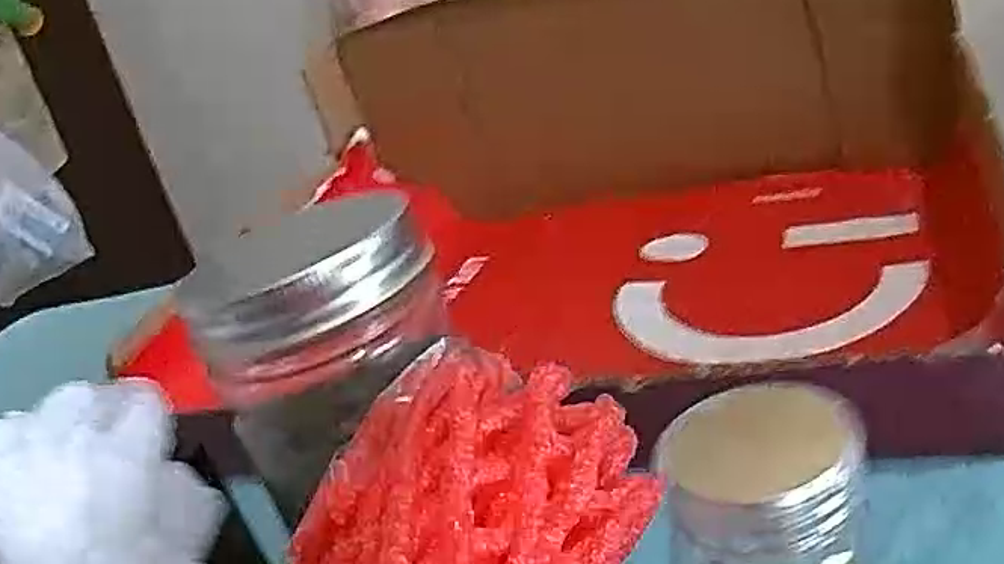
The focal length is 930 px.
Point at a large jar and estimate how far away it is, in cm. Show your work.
Location: (302, 317)
Opposite edges: (223, 401), (441, 294)
Apparent size = √((441 - 223)² + (401 - 294)²) = 243 px
Actual size ≈ 5.3 cm
Depth = focal length · actual size / apparent size = 930 · 5.3 / 243 = 20.3 cm
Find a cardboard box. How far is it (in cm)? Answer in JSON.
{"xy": [689, 166], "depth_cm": 50.0}
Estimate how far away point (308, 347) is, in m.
0.19
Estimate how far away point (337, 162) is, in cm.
54.7
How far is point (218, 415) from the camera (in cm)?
36.3
